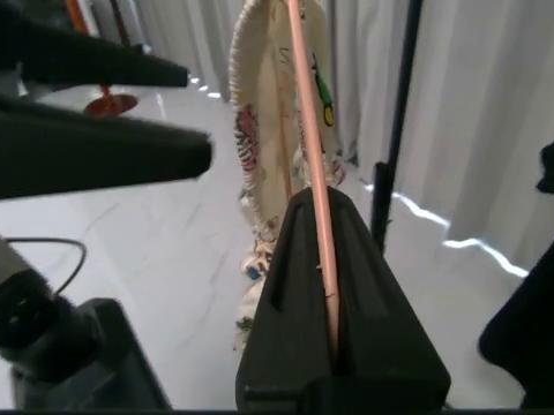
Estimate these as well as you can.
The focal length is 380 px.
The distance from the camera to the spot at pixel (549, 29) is 39 in.
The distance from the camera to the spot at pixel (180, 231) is 69 in.
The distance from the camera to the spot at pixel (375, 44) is 57 in.
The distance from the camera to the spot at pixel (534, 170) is 47 in.
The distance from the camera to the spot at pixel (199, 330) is 52 in.
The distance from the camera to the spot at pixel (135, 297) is 58 in.
